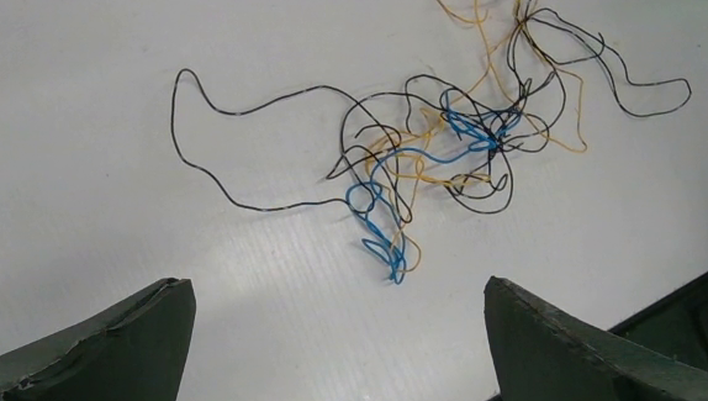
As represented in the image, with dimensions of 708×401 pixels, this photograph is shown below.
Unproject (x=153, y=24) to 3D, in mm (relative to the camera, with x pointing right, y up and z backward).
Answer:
(-130, 114, -347)

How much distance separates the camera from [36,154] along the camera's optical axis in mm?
316

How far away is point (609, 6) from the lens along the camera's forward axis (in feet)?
1.52

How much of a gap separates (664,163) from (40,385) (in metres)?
0.50

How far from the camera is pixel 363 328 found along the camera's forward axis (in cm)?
36.2

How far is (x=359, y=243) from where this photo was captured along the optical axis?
1.212 ft

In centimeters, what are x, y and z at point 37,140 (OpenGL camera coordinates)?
(-19.0, 3.6, -31.7)

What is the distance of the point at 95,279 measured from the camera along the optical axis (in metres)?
0.32

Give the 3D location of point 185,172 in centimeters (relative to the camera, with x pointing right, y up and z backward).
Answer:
(-10.8, 1.8, -34.0)

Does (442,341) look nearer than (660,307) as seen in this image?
Yes

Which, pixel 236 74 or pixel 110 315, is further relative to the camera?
pixel 236 74

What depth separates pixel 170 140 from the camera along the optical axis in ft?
1.12

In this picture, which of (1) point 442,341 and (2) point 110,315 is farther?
(1) point 442,341

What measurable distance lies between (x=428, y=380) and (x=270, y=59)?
9.76 inches

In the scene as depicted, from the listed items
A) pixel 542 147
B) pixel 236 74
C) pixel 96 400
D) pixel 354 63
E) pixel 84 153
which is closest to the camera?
pixel 96 400

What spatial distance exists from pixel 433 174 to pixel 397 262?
0.07 metres

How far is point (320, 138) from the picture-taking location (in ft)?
1.22

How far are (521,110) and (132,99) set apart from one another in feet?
0.92

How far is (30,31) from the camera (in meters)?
0.33

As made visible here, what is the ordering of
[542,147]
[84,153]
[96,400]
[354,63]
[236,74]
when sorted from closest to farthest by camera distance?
[96,400]
[84,153]
[236,74]
[354,63]
[542,147]

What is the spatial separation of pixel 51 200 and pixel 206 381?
0.476 feet

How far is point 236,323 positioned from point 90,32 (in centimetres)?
20.5

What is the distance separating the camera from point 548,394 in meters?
0.10
